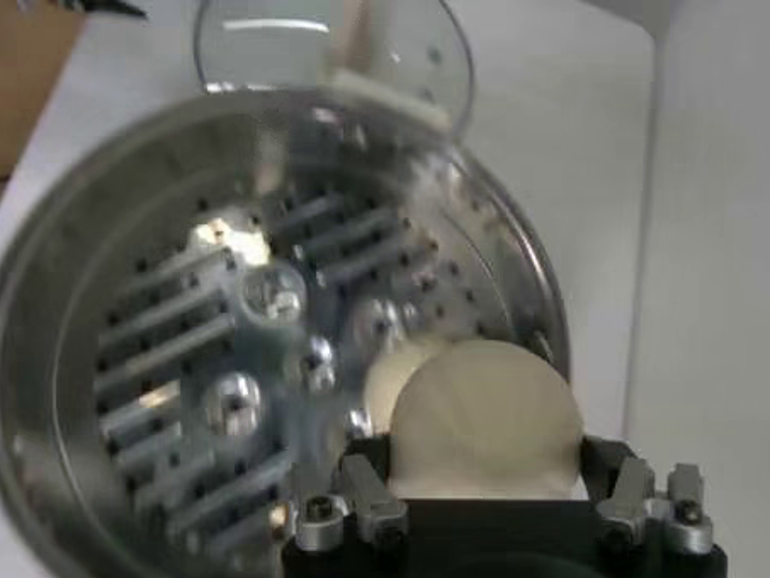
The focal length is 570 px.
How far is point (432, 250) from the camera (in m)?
0.40
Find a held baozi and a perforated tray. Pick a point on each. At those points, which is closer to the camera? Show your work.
Held baozi: pixel (486, 420), depth ≈ 22.9 cm
Perforated tray: pixel (196, 391), depth ≈ 34.0 cm
Comparison: 22.9 < 34.0
Answer: held baozi
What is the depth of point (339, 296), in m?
0.38
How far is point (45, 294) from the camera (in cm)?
29.4
